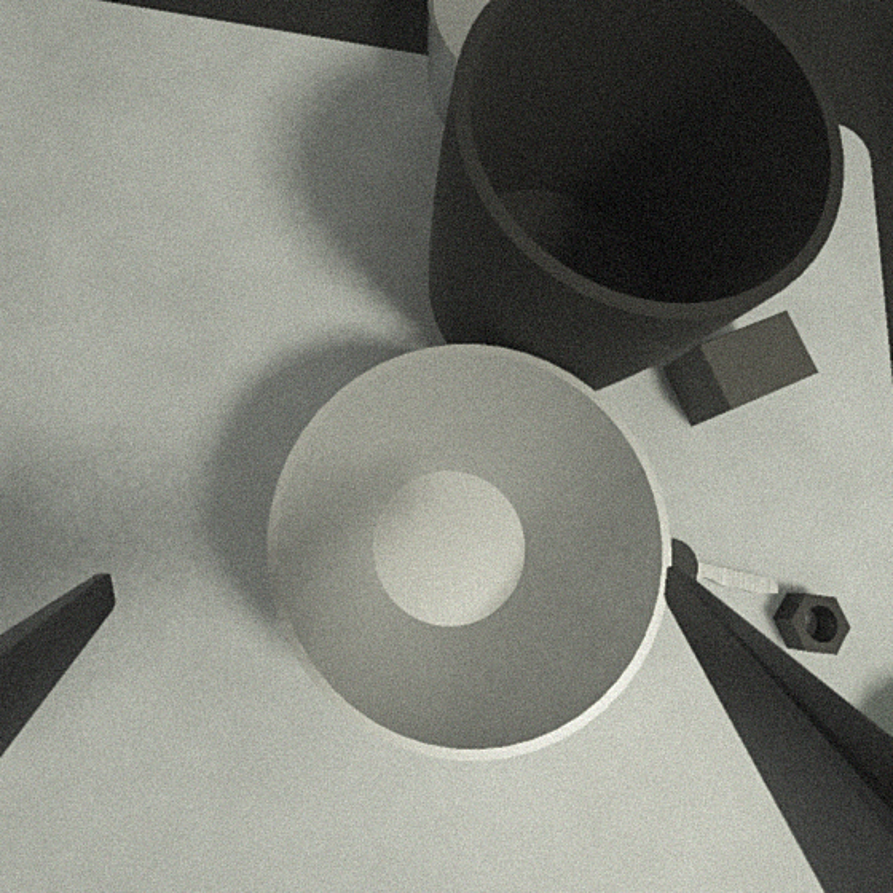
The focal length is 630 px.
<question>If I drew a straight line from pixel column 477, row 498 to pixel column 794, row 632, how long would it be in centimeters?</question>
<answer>Around 11.7 centimetres.</answer>
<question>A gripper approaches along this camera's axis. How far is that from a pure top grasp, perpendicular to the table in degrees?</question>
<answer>Around 14 deg.</answer>
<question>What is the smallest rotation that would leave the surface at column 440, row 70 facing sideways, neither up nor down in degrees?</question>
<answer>Around 8 deg.</answer>
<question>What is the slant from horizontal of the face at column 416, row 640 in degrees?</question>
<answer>Around 55 deg.</answer>
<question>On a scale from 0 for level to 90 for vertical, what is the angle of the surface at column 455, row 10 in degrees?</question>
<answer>Around 83 deg.</answer>
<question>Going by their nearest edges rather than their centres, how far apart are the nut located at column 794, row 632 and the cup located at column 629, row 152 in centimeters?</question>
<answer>Around 9.5 centimetres.</answer>
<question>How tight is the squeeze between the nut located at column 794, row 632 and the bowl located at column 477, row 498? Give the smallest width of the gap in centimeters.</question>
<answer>Around 7.6 centimetres.</answer>
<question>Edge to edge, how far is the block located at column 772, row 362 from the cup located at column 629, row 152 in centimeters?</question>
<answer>Around 0.8 centimetres.</answer>
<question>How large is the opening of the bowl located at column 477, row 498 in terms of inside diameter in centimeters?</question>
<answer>Around 9.9 centimetres.</answer>
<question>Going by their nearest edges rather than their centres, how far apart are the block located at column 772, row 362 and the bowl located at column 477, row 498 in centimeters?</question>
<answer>Around 5.4 centimetres.</answer>
